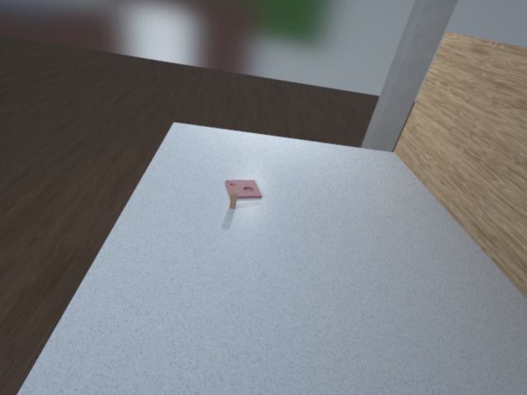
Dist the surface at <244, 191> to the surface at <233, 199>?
9.8 centimetres
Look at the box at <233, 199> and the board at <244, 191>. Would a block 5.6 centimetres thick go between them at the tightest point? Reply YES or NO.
NO
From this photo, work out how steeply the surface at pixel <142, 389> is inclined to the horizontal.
0°
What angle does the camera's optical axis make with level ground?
33°
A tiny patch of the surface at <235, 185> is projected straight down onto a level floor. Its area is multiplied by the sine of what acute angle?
88°
